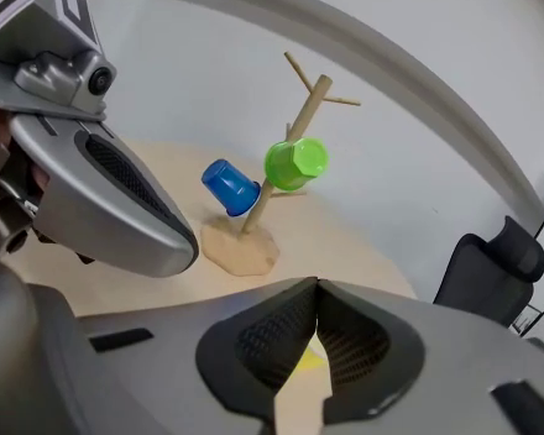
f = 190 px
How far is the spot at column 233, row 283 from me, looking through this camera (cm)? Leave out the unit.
30.7
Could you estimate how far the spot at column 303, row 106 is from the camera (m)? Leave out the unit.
0.242
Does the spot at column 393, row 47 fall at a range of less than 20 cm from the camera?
no
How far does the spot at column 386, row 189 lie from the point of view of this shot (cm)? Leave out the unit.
81.8
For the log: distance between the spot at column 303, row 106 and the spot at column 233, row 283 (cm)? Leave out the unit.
29.6
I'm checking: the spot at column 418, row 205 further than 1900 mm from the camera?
no
